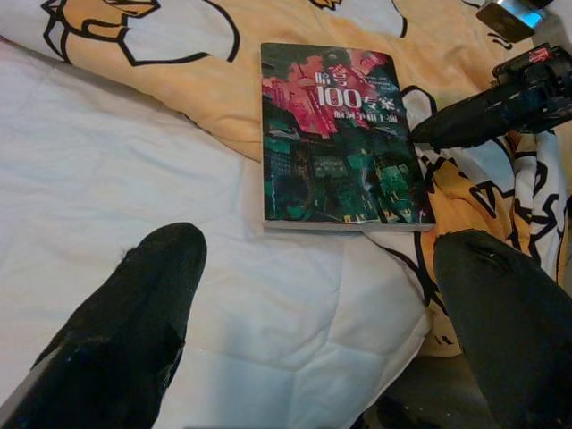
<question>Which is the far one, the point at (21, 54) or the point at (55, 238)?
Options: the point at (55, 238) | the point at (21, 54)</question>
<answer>the point at (21, 54)</answer>
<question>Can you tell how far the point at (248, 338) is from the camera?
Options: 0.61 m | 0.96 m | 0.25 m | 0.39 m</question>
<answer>0.25 m</answer>
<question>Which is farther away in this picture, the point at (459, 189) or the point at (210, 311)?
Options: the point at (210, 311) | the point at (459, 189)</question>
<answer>the point at (459, 189)</answer>
